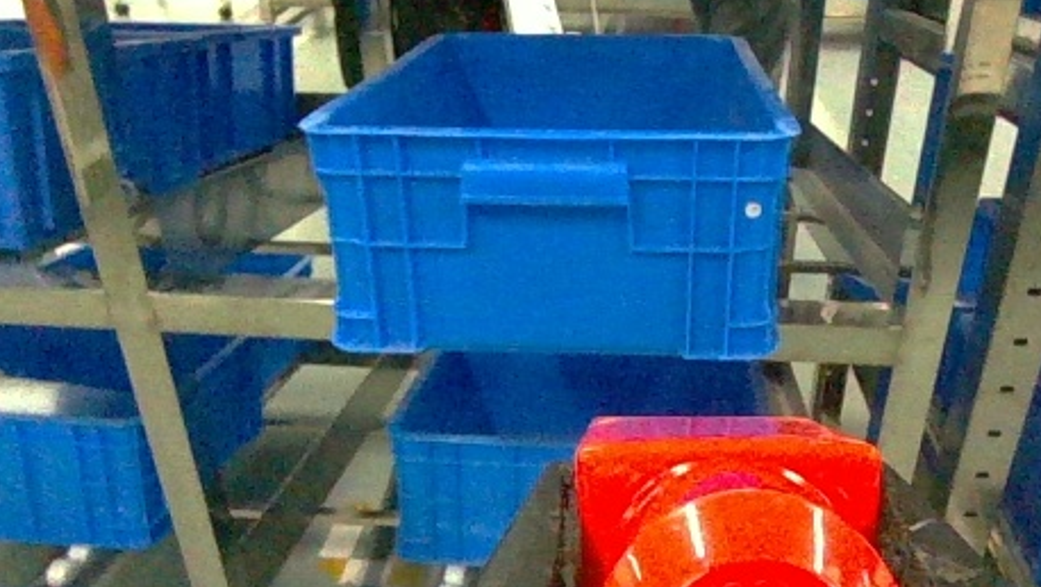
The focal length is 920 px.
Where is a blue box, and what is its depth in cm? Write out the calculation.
Location: (542, 192)
Endpoints: (325, 192), (782, 197)
Apparent span = sqrt((782 - 325)^2 + (197 - 192)^2) = 457 px
Actual span ≈ 30.9 cm
Distance from the camera = focal length * actual span / apparent span = 920 * 30.9 / 457 = 62.2 cm
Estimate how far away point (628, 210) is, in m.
0.61
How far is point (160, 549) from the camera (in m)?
1.17
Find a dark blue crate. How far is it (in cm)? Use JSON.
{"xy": [60, 481], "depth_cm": 104.3}
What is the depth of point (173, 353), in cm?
82.1
